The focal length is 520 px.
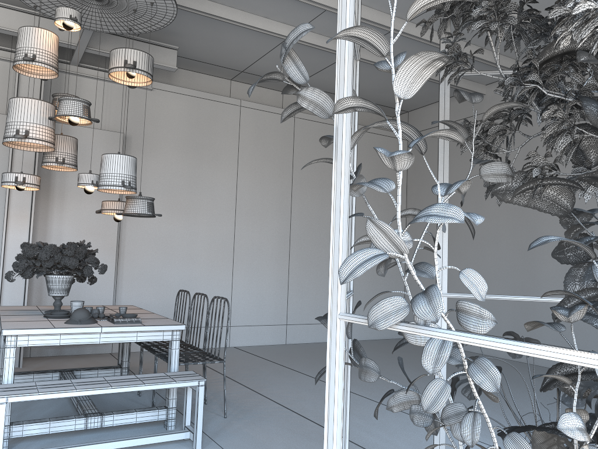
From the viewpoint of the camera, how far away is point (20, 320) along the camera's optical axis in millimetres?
3891

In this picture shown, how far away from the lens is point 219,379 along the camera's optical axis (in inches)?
225

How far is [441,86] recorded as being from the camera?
2588 millimetres

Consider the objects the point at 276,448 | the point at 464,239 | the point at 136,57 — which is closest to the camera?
the point at 276,448

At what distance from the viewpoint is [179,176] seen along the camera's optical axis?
765 centimetres

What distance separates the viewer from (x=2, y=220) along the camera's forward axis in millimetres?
6320

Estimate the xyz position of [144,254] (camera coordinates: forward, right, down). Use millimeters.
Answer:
(7337, -2188, 418)

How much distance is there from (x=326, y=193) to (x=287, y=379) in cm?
394

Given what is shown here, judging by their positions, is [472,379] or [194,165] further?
[194,165]

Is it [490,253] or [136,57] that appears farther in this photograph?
[490,253]

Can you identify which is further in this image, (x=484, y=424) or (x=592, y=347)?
(x=592, y=347)

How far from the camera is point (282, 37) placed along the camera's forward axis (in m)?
6.62

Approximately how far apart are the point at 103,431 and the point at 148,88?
198 inches

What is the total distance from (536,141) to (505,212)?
1.14 m

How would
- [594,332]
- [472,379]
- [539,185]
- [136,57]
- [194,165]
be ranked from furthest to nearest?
[194,165] → [594,332] → [136,57] → [539,185] → [472,379]

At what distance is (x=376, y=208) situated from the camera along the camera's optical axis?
9.51m

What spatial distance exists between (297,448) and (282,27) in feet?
16.4

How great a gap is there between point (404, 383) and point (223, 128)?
462 cm

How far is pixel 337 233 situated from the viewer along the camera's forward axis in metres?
1.53

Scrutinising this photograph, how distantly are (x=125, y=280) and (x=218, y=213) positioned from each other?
169 cm

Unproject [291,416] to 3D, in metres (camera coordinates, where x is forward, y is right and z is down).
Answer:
(4.40, -0.06, 1.63)

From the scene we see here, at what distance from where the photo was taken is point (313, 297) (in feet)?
28.6

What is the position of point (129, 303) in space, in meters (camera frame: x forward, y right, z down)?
(7.20, -2.35, 1.10)
